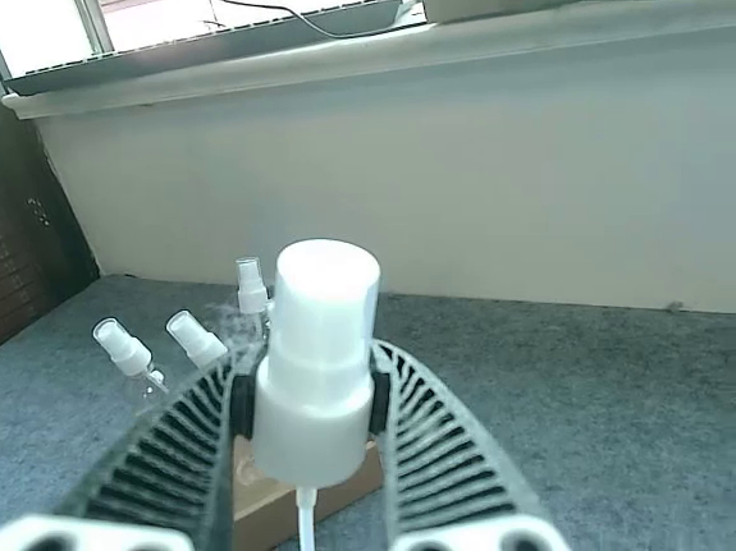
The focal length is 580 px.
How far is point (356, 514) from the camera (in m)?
0.390
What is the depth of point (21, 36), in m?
0.689
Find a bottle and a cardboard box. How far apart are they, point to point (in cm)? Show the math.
Bottle: at (145, 384), depth ≈ 41.5 cm
Cardboard box: at (265, 500), depth ≈ 36.5 cm
Gap across the image ≈ 11.1 cm
Depth gap = 41.5 - 36.5 = 5.0 cm
Distance = sqrt(gap across the image^2 + depth gap^2) = sqrt(11.1^2 + 5.0^2) = 12.2 cm
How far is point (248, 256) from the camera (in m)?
0.693
